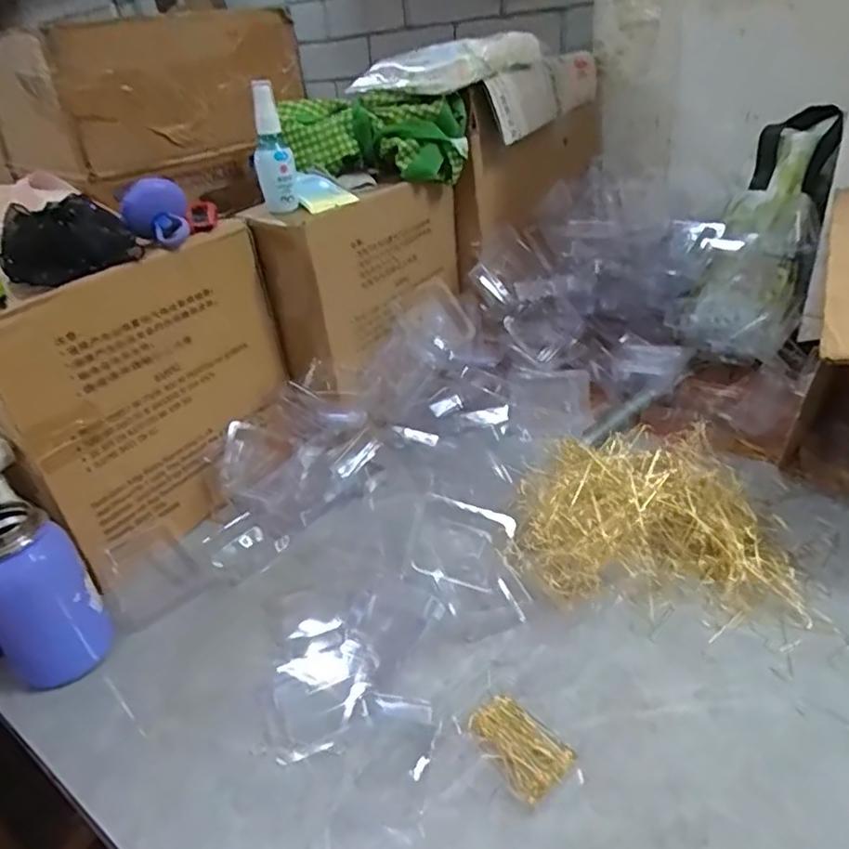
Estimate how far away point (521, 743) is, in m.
0.405
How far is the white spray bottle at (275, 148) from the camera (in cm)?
62.1
